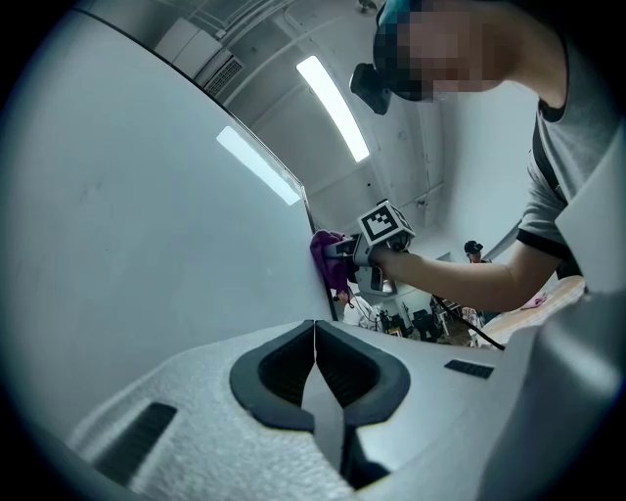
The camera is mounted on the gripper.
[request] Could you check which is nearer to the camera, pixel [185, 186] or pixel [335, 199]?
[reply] Pixel [185, 186].
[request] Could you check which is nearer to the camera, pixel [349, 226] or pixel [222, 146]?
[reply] Pixel [222, 146].
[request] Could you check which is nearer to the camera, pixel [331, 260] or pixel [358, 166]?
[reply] Pixel [331, 260].
